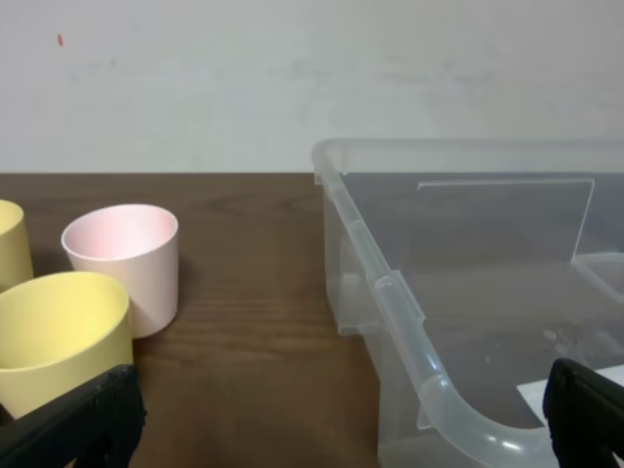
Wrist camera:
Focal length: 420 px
<question>I'm trying to figure out if the spot at pixel (607,31) or the spot at pixel (528,319) is closer to the camera. Which?
A) the spot at pixel (607,31)
B) the spot at pixel (528,319)</question>
<answer>B) the spot at pixel (528,319)</answer>
<question>Any idea how far the spot at pixel (593,420) is from the spot at pixel (290,38)?
A) 52.9cm
B) 88.3cm
C) 31.7cm
D) 19.0cm</question>
<answer>A) 52.9cm</answer>
<question>how far apart the spot at pixel (423,64) and the spot at pixel (607,31)
A) 25.2cm
B) 52.5cm
C) 12.1cm
D) 5.8cm</question>
<answer>A) 25.2cm</answer>
<question>In the actual world, the spot at pixel (278,429) is how far from the spot at pixel (521,401)?
A) 17.0cm
B) 30.7cm</question>
<answer>A) 17.0cm</answer>
<question>Depth estimate for the spot at pixel (423,64), please.
A) 33.5cm
B) 87.6cm
C) 54.2cm
D) 20.8cm</question>
<answer>C) 54.2cm</answer>
<question>Is it the spot at pixel (290,38) or the spot at pixel (521,401) that's farther from the camera?
A) the spot at pixel (521,401)
B) the spot at pixel (290,38)</question>
<answer>B) the spot at pixel (290,38)</answer>
<question>The spot at pixel (278,429): less than 70cm from camera?
A) No
B) Yes</question>
<answer>B) Yes</answer>
<question>Tell me the distance between the camera and the spot at pixel (593,420).
A) 6.8cm
B) 59.7cm
C) 28.9cm
D) 14.0cm</question>
<answer>A) 6.8cm</answer>
